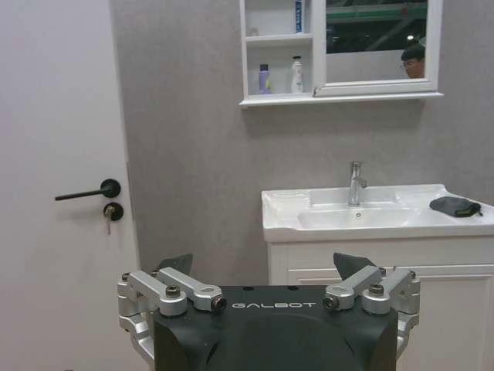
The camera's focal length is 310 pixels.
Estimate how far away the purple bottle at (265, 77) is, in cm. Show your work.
Real size ≈ 11.7 cm
Opposite edges: (265, 64), (265, 93)
Size in pixels = 93 - 64 = 29 px
Depth = focal length × real size / size in pixels = 310 × 11.7 / 29 = 125.1 cm
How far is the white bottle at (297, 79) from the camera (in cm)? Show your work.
Real size ≈ 15.0 cm
Opposite edges: (297, 56), (297, 93)
Size in pixels = 93 - 56 = 37 px
Depth = focal length × real size / size in pixels = 310 × 15.0 / 37 = 125.7 cm
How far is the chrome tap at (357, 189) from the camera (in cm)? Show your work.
Real size ≈ 18.9 cm
Opposite edges: (356, 206), (359, 162)
Size in pixels = √((359 - 356)² + (206 - 162)²) = 44 px
Depth = focal length × real size / size in pixels = 310 × 18.9 / 44 = 133.2 cm
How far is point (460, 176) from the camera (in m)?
1.343
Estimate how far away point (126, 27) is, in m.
1.283
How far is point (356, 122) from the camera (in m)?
1.316
